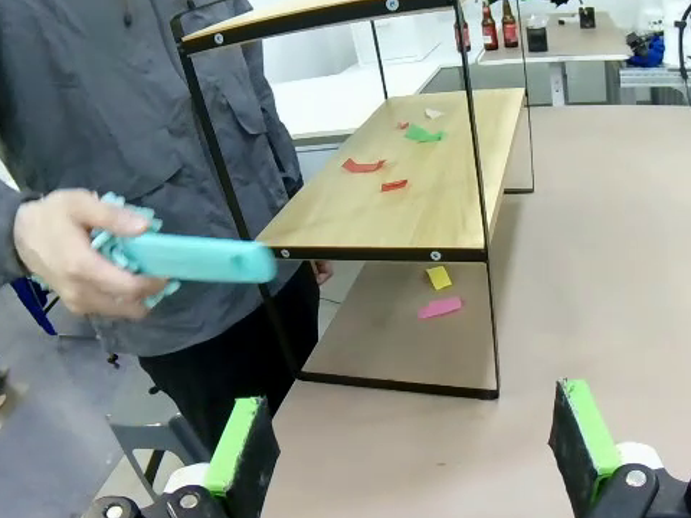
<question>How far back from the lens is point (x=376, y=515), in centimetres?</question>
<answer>Depth: 37.3 centimetres.</answer>
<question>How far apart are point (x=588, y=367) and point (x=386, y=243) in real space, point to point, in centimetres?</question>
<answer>Best guess: 22.8 centimetres.</answer>
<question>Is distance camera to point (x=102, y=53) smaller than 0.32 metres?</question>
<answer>No.</answer>
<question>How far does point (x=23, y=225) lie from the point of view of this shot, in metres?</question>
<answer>It's 0.330 metres away.</answer>
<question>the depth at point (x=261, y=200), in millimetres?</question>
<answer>It's roughly 678 millimetres from the lens.</answer>
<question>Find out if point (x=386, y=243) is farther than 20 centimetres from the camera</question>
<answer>Yes.</answer>
